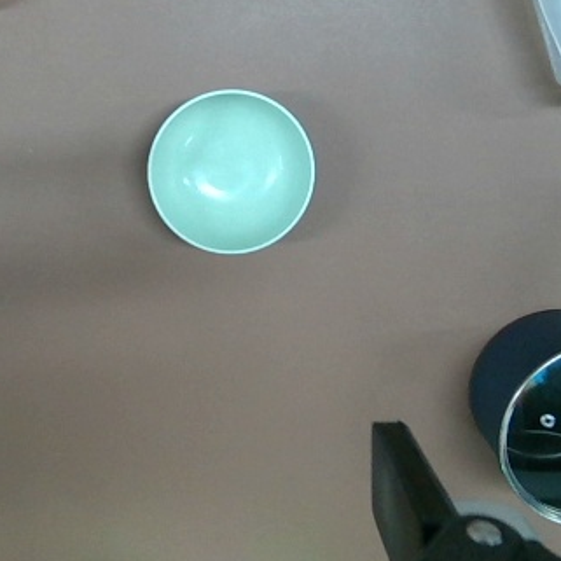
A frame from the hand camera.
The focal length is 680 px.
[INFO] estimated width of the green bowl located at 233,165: 13.7 centimetres.
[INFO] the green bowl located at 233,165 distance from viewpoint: 58.7 centimetres.
